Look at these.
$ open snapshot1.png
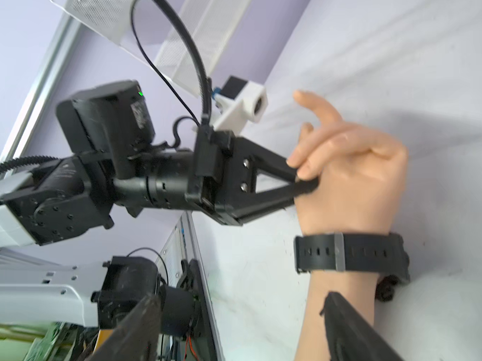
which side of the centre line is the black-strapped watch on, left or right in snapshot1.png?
Right.
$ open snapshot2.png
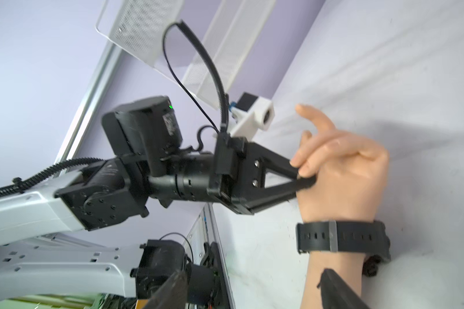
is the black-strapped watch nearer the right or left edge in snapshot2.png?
Right.
